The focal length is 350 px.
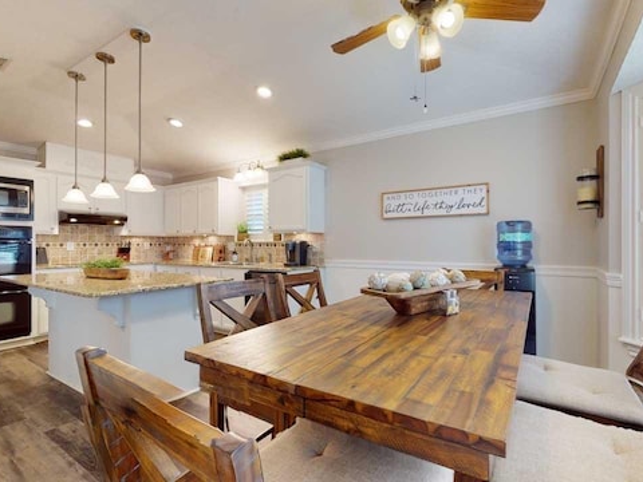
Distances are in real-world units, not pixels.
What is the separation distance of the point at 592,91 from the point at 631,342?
1.90 m

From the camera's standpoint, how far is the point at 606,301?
7.57 ft

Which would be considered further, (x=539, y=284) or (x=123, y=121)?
(x=123, y=121)

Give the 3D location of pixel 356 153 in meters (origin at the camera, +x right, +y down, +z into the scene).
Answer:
(0.42, -1.00, 3.94)

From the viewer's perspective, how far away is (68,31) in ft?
8.66

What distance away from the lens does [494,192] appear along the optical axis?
10.1 ft

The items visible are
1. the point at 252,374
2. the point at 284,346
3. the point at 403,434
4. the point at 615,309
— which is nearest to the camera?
the point at 403,434

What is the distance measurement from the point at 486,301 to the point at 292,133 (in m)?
3.05

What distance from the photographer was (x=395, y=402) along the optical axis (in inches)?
27.0

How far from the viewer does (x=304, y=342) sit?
109 centimetres

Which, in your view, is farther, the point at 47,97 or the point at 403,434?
the point at 47,97

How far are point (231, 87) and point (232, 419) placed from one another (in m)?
2.81

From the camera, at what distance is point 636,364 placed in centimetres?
135

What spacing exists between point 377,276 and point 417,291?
184mm

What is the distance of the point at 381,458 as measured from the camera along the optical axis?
0.90 meters

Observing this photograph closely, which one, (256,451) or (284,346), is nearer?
(256,451)

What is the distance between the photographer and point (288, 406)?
0.81 m

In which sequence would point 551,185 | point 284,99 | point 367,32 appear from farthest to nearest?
1. point 284,99
2. point 551,185
3. point 367,32

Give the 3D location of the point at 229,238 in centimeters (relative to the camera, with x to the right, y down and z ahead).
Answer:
(-137, -3, 541)

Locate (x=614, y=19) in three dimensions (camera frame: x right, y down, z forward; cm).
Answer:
(169, -128, 188)

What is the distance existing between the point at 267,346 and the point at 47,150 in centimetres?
497

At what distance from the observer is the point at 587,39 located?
216cm

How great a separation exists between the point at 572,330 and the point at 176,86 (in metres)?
4.12
